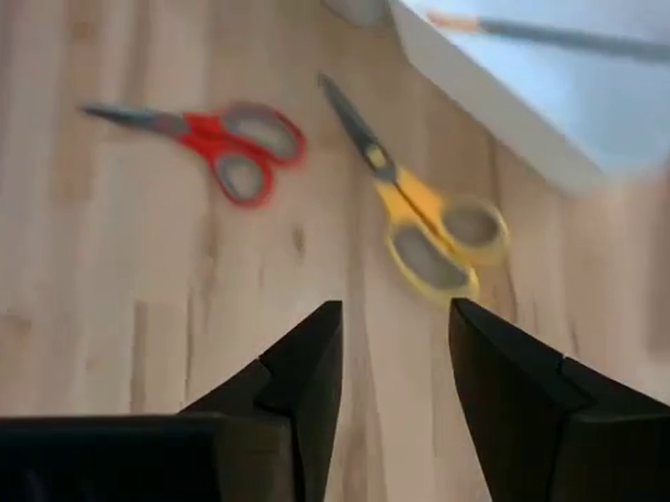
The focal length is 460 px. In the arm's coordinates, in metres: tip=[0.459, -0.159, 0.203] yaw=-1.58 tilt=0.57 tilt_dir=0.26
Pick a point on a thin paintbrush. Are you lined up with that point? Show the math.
Thin paintbrush: at (613, 46)
Where the gripper would land: (430, 333)
Gap right in the picture: about 0.133 m
Gap up in the picture: about 0.196 m
Picture right, in the arm's axes = (cos(yaw), sin(yaw)) = (cos(-1.58), sin(-1.58)) = (-0.009, -1.000)
Picture up, in the arm's axes = (-sin(yaw), cos(yaw)) = (1.000, -0.009)
Move = gap right * picture right + gap up * picture up = 0.133 * (-0.009, -1.000) + 0.196 * (1.000, -0.009) = (0.195, -0.135) m
Target = tip + move = (0.459, -0.159) + (0.195, -0.135) = (0.654, -0.294) m
Length of the move = sqrt(0.195^2 + (-0.135)^2) = 0.237 m
Lined up (within 0.02 m)? 0.237 >= 0.02, so no
